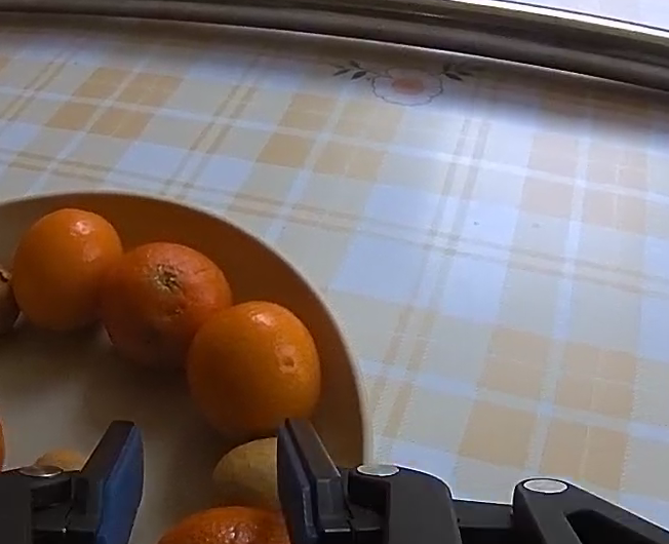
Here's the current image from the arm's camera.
depth gap the spot at pixel (486, 341) vs the spot at pixel (3, 521) (inches) = 6.4
the bowl seen at (338, 341) camera distance (inches) = 8.2
the spot at pixel (217, 496) depth (from camera) (inches) = 7.5
estimated 3D distance, the spot at pixel (369, 26) to the bowl seen at (338, 341) (inches) = 7.6
depth of the spot at pixel (599, 299) (inches) = 9.9
the spot at pixel (369, 26) or the spot at pixel (406, 163) farther away = spot at pixel (369, 26)
